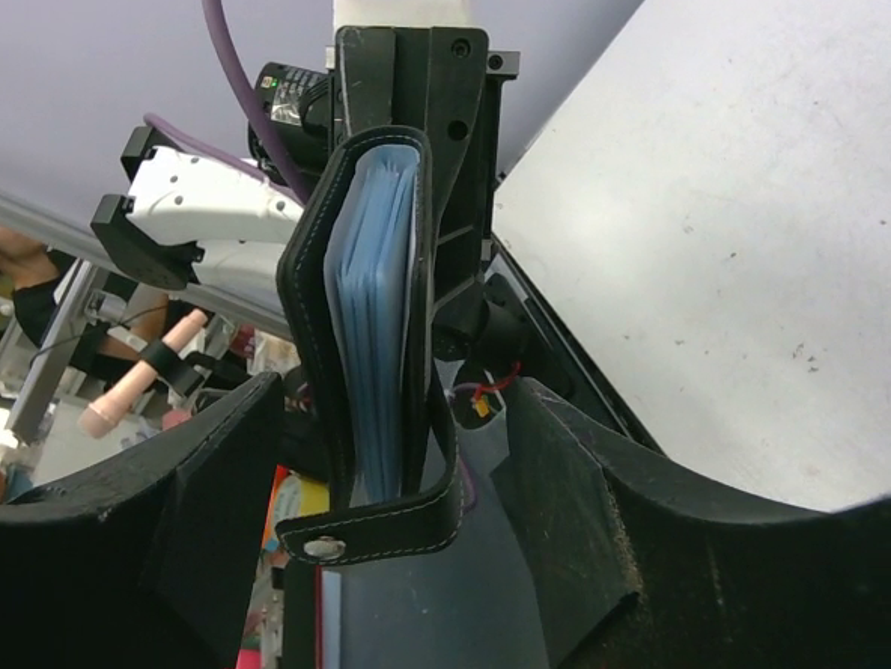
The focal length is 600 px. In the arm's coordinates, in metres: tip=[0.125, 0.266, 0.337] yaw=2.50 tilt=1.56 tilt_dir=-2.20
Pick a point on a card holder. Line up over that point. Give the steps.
Card holder: pixel (411, 523)
Spot straight below the gripper: (394, 384)
Error right in the image ~ -0.016 m (measured parallel to the ground, though from here the point appears right of the landing spot)
Error up in the image ~ -0.026 m
Image right, in the arm's axes = (cos(yaw), sin(yaw)) = (cos(2.50), sin(2.50)) = (-0.801, 0.598)
Image up, in the arm's axes = (-sin(yaw), cos(yaw)) = (-0.598, -0.801)
Move = error right * image right + error up * image up = -0.016 * (-0.801, 0.598) + (-0.026) * (-0.598, -0.801) = (0.028, 0.011) m
Target = tip + move = (0.125, 0.266) + (0.028, 0.011) = (0.153, 0.277) m
Distance to move = sqrt(0.028**2 + 0.011**2) = 0.030 m
Lined up to begin with (within 0.02 m)? 0.030 >= 0.02, so no
